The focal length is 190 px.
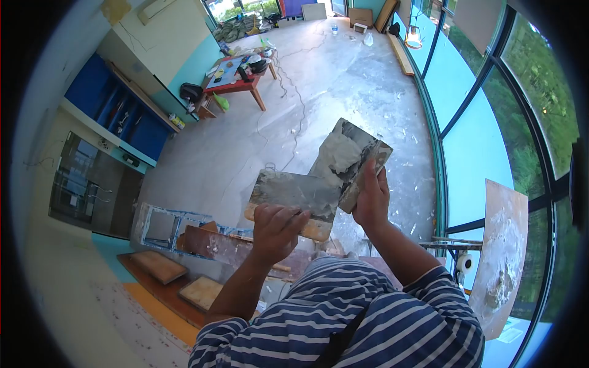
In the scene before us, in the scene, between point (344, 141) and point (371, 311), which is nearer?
point (371, 311)

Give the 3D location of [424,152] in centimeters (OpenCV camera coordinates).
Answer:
(175.0, -45.8, 216.1)

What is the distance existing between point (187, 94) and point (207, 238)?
235.7cm

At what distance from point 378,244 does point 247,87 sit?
8.514ft

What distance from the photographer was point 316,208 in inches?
13.86

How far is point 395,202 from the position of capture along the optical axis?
82.49 inches

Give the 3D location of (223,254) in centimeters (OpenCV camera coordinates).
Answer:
(-63.8, 58.4, 144.1)

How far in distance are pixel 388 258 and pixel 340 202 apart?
160mm

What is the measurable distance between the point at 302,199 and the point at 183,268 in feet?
9.736

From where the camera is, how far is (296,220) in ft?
1.094

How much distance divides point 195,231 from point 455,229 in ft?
9.444

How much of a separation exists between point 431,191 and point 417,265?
2248mm

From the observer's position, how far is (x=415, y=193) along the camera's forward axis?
6.706 ft

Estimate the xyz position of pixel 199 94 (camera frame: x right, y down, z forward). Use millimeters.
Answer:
(-1625, -1499, 2512)

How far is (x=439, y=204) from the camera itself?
1.851 m

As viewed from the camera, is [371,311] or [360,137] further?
[360,137]

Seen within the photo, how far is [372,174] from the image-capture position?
0.995ft

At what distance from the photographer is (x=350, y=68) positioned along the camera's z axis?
281.5cm

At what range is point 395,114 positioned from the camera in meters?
2.438

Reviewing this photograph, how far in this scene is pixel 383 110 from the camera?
250.7 centimetres
